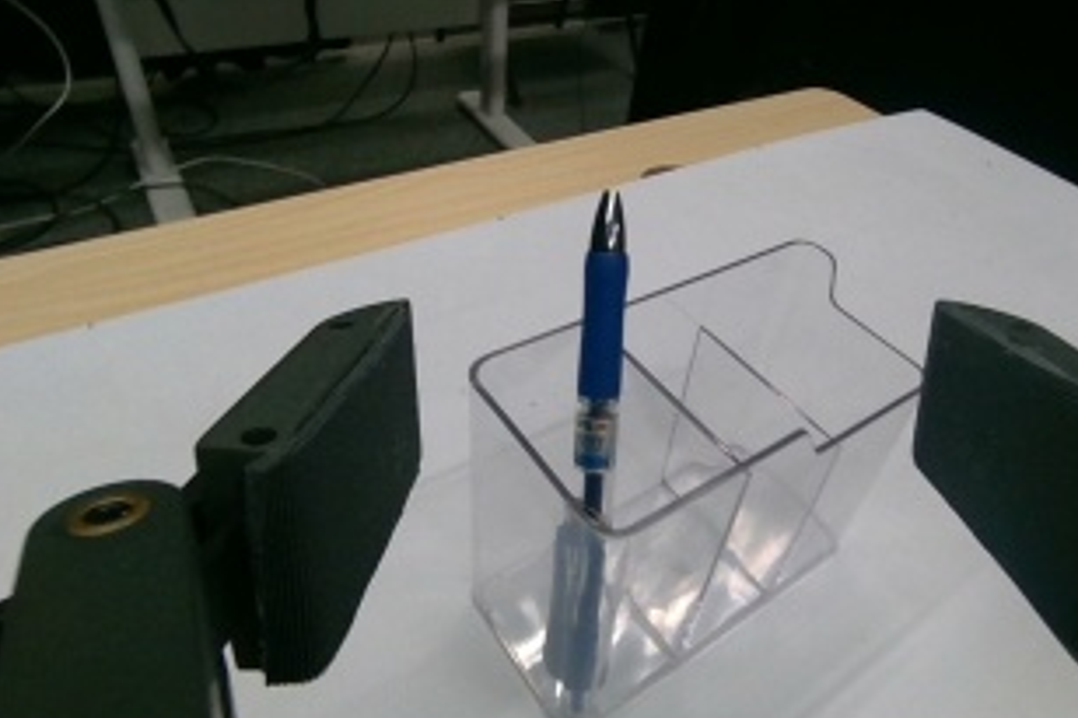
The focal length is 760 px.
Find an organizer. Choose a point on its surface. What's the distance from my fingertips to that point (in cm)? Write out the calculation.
Where the fingertips would meet: pixel (688, 387), depth: about 11.2 cm
Organizer: pixel (771, 394), depth: about 22.6 cm
Forward = object depth - fingertip depth = 22.6 - 11.2 = 11.4 cm
Right of the fingertips: about 3.6 cm
Down from the fingertips: about 0.9 cm
Distance = sqrt(forward^2 + right^2 + down^2) = sqrt(11.4^2 + 3.6^2 + 0.9^2) = 12.0 cm
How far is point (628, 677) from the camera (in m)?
0.22
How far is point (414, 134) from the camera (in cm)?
172.3
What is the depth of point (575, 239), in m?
0.41
